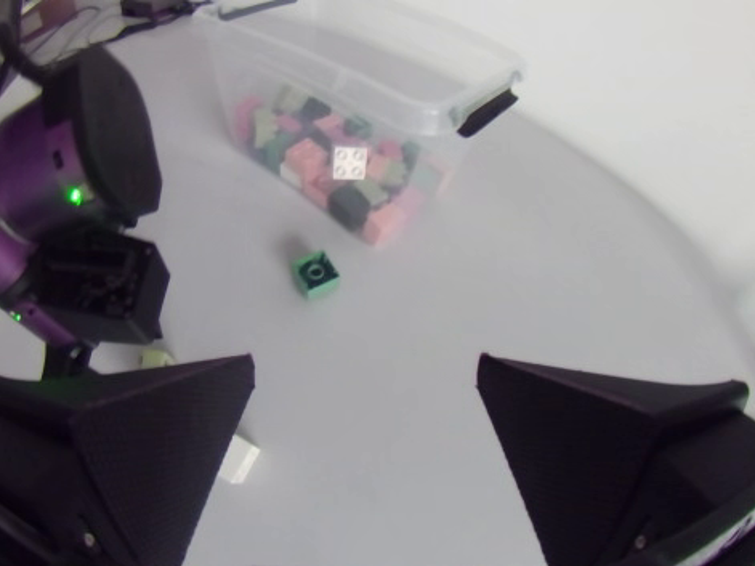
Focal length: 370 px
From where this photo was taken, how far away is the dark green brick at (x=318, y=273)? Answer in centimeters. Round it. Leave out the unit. 31
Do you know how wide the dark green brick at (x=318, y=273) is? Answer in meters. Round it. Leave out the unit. 0.04
